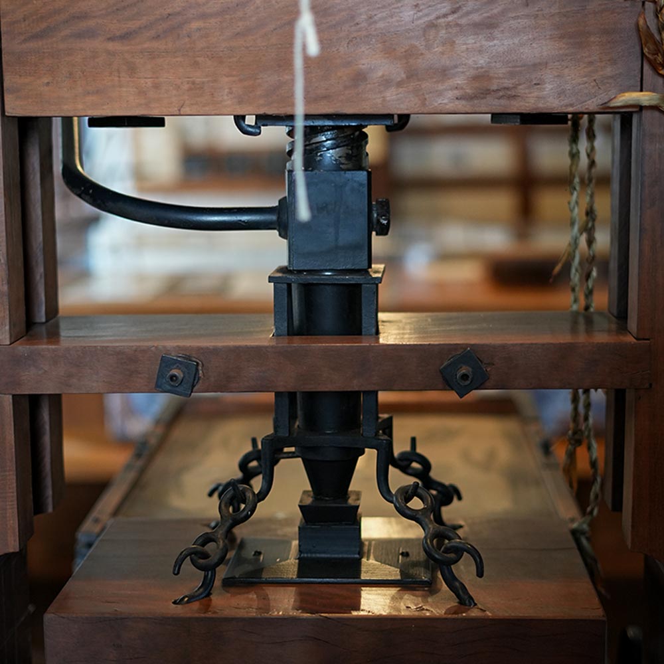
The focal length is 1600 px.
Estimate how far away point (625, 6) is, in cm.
160.8
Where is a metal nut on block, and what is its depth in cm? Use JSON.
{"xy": [464, 372], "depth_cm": 164.0}
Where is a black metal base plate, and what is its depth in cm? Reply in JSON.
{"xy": [329, 571], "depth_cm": 174.2}
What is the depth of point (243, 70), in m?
1.617
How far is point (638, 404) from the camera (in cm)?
165.5
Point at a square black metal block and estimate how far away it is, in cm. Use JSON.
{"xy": [332, 222], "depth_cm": 169.1}
